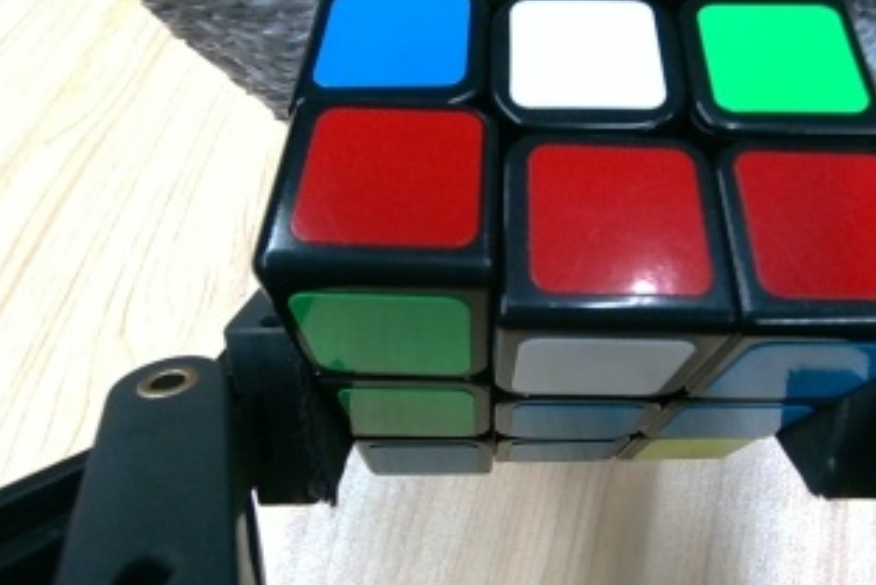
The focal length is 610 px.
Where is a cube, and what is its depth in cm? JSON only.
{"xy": [617, 303], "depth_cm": 5.8}
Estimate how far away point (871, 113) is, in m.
0.067
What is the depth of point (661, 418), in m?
0.083
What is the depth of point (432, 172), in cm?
6.2
